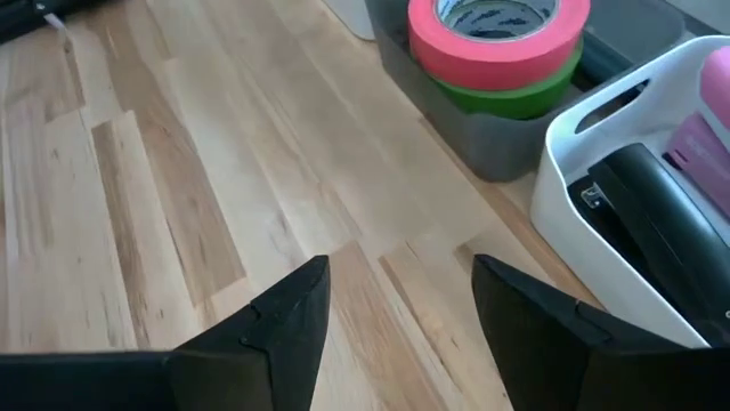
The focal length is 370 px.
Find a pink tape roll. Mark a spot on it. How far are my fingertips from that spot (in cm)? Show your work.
Where the fingertips would meet: at (407, 269), depth ≈ 10.9 cm
Pink tape roll: at (491, 45), depth ≈ 23.4 cm
Ahead = object depth − fingertip depth = 23.4 − 10.9 = 12.5 cm
Right of the fingertips ≈ 6.6 cm
Down from the fingertips ≈ -12.1 cm
Distance = √(ahead² + right² + down²) = √(12.5² + 6.6² + (-12.1)²) = 18.6 cm
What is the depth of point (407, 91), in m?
0.318
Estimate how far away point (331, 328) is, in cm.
24.6
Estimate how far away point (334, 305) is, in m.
0.252
